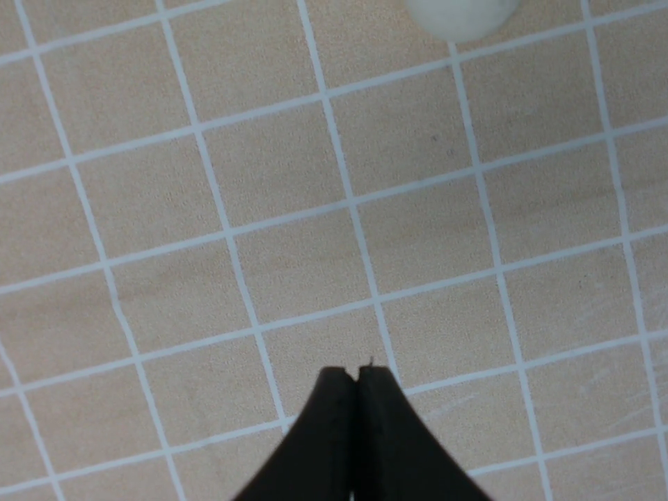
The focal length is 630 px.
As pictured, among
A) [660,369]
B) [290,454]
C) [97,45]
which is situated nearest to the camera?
[290,454]

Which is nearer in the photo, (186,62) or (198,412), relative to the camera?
(186,62)

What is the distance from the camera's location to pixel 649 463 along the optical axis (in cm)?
24.9

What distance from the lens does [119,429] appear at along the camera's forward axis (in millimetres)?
247

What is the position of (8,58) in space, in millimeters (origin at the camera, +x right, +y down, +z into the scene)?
(-114, -67, 222)

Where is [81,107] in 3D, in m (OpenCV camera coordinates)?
(-0.089, -0.051, 0.225)

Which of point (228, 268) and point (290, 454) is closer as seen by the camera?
point (290, 454)

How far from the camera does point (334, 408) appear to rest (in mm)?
97

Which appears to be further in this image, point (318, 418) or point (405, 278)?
point (405, 278)

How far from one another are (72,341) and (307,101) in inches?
4.99

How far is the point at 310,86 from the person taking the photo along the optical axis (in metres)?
0.22

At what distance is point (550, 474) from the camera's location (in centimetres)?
25.0

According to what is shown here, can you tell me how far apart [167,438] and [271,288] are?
0.243ft

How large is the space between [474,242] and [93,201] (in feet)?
0.46

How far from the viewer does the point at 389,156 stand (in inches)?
8.98

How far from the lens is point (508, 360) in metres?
0.24

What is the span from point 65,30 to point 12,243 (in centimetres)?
7.9

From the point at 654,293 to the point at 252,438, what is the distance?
6.46 inches

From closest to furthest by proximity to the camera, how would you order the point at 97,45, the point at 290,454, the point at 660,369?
the point at 290,454, the point at 97,45, the point at 660,369

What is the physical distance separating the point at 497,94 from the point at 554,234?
5.6 cm

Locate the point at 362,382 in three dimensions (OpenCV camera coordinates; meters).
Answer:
(0.005, 0.022, 0.107)

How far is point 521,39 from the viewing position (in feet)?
0.72

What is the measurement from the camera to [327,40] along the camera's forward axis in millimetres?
221
